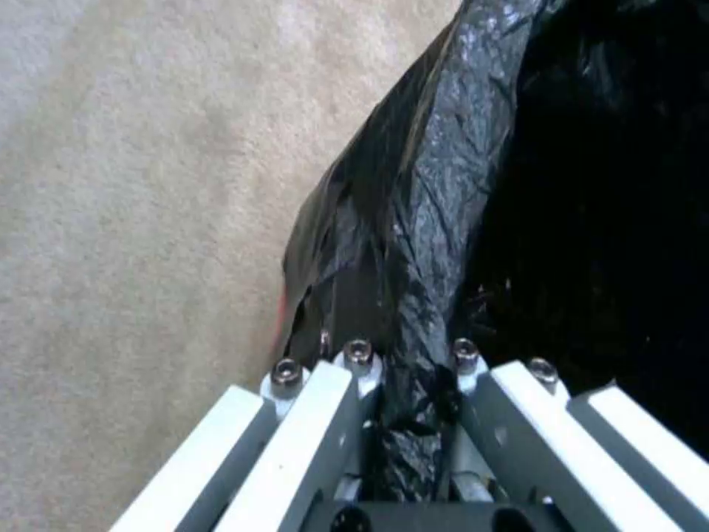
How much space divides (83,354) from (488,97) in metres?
0.34

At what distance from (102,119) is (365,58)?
0.38 metres

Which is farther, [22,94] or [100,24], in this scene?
[100,24]

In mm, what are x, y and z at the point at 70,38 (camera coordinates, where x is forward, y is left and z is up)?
(393, 313, 187)

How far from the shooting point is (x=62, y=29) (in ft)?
1.28

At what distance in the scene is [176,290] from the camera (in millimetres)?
350

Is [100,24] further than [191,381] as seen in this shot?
Yes

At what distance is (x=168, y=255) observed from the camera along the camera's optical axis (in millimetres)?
358

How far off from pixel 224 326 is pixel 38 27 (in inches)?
12.41

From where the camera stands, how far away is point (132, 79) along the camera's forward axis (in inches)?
15.98

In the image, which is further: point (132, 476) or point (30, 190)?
point (30, 190)

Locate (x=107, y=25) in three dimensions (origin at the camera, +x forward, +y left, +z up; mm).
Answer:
(417, 289, 210)

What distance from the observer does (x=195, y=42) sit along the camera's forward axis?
459mm

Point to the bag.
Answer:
(413, 244)

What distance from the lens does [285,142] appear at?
0.46 meters

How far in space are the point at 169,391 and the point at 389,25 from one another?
1.854ft

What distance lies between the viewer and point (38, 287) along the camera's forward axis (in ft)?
1.00

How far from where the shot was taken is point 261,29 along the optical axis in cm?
51.2
